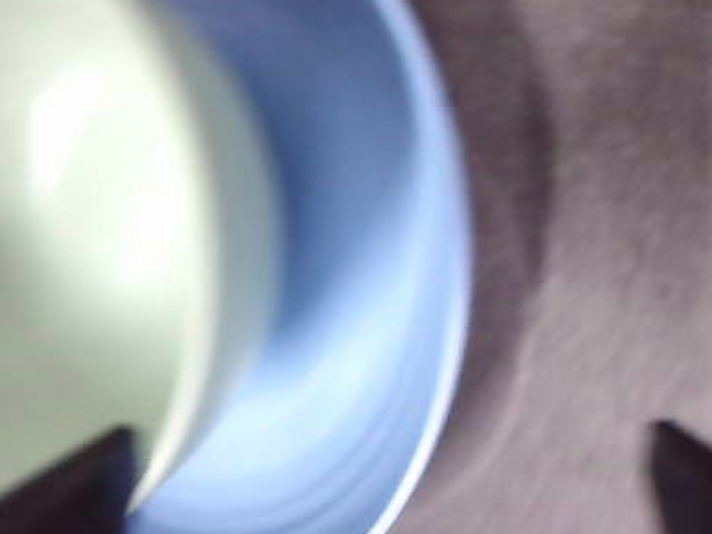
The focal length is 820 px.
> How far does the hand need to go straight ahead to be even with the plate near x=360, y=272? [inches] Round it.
3
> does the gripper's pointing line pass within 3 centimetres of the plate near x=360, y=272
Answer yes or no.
yes
